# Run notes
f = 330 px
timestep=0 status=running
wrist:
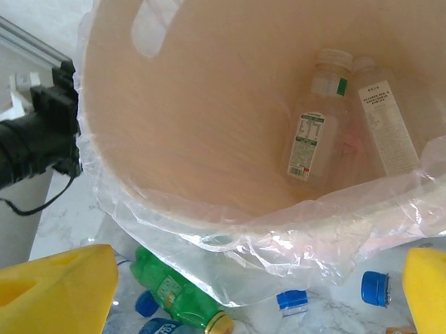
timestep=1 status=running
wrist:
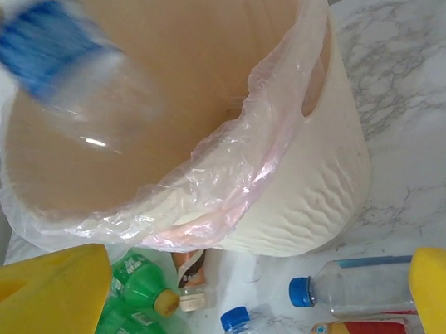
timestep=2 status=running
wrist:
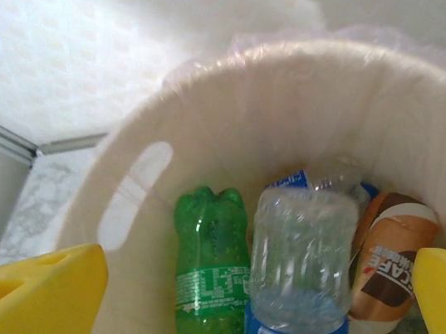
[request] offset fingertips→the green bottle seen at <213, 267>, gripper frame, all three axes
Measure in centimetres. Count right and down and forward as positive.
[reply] (-3.5, +11.4, +10.7)
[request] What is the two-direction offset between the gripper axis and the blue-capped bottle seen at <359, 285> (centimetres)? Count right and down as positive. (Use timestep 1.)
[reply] (+10.7, +22.0)
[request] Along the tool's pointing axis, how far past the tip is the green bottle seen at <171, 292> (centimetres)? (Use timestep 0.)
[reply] 20.4
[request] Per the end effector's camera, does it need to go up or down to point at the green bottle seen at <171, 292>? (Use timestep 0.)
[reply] down
